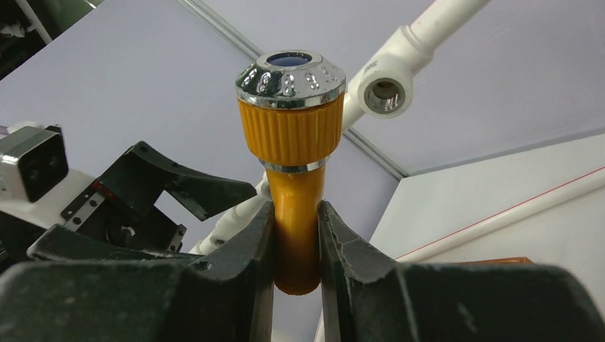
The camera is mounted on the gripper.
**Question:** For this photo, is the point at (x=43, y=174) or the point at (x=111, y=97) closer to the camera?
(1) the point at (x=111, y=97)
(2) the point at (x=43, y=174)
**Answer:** (2)

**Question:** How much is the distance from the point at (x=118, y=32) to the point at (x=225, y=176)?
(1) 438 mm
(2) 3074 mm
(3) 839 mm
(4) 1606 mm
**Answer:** (1)

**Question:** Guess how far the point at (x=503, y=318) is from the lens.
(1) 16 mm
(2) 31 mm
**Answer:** (2)

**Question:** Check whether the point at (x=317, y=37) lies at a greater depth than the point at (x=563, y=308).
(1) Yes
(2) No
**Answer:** (1)

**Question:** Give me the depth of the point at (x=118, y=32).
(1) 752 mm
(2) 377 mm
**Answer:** (1)

